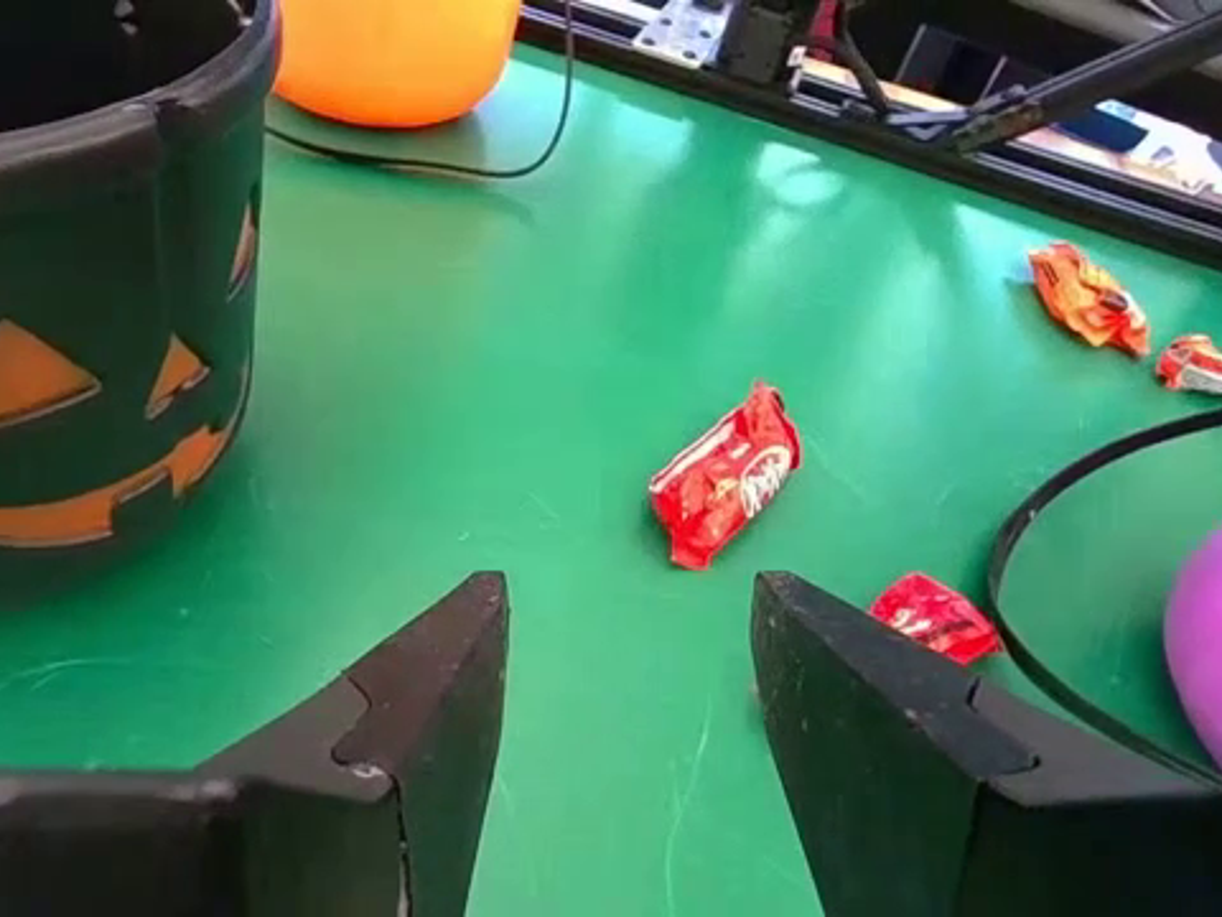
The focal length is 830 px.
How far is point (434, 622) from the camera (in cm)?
8.7
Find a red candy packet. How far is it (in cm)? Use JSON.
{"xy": [714, 485], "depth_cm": 27.6}
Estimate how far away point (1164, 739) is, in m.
0.259
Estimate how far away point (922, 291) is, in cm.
43.2
